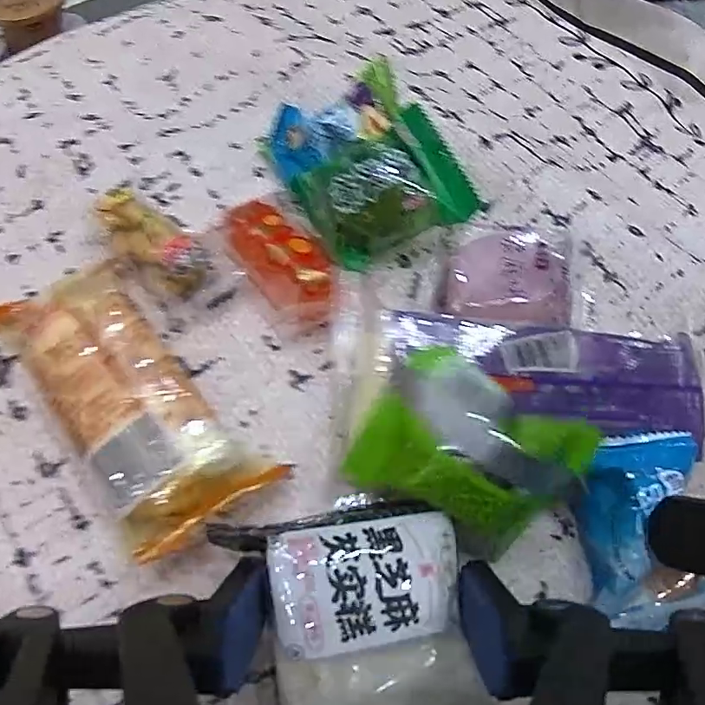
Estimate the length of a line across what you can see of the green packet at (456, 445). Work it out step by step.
Physical size ≈ 5.3 cm
Edge pixels: (374, 400), (557, 501)
Size in pixels = sqrt((557 - 374)^2 + (501 - 400)^2) = 209 px
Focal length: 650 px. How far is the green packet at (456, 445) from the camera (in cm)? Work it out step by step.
Distance = focal length * physical size / size in pixels = 650 * 5.3 / 209 = 16.5 cm
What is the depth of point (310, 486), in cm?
18.8
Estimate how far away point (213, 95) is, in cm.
25.8
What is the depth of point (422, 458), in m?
0.152
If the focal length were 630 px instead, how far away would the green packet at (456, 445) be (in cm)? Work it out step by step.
Distance = focal length * physical size / size in pixels = 630 * 5.3 / 209 = 16.0 cm
